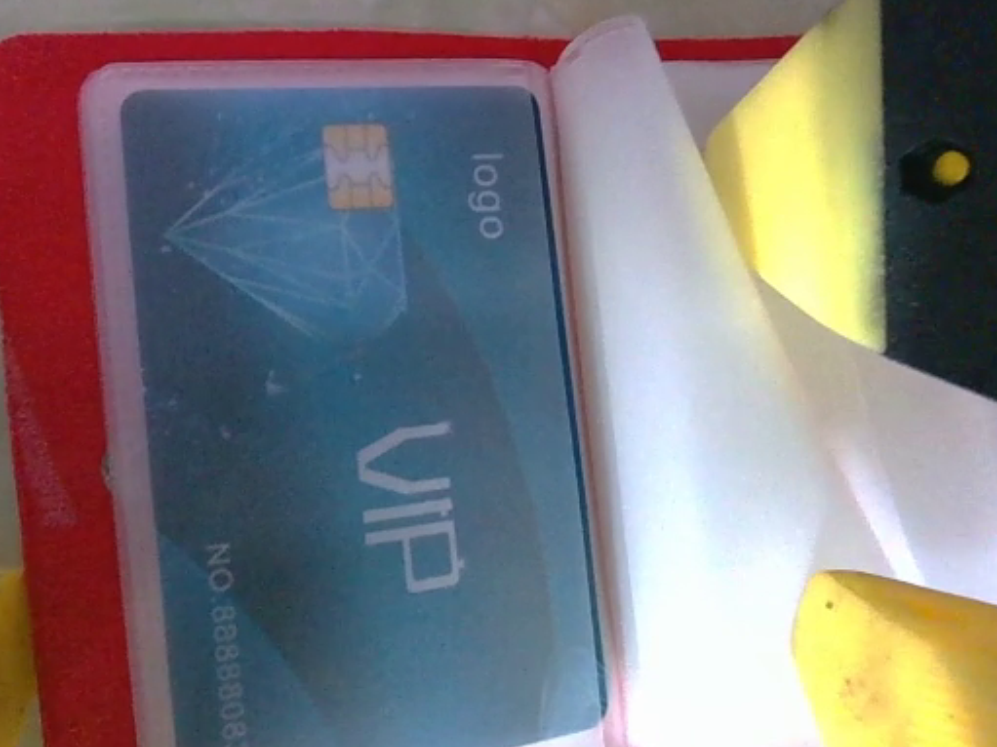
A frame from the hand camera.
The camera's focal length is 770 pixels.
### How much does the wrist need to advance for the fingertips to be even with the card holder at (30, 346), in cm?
0.8 centimeters

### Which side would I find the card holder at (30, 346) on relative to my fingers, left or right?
left

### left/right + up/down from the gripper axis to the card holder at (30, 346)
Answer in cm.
4.6 centimeters to the left; 2.6 centimeters up

